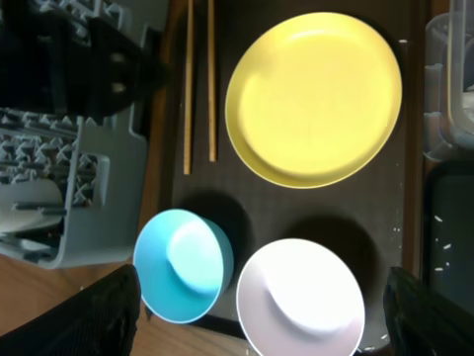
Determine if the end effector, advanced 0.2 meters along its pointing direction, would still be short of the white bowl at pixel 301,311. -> No.
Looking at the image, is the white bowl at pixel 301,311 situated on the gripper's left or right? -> right
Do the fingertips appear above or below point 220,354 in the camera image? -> Above.
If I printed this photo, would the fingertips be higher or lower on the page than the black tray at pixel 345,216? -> Lower.
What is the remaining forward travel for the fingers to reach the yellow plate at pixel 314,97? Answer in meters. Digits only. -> 0.280
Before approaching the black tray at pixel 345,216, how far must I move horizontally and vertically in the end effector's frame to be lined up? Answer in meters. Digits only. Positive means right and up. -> [0.087, -0.099]
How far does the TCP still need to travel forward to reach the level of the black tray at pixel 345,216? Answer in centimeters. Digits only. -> 20.7
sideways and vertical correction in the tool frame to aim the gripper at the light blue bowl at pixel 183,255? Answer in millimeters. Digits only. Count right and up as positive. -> [-94, -181]
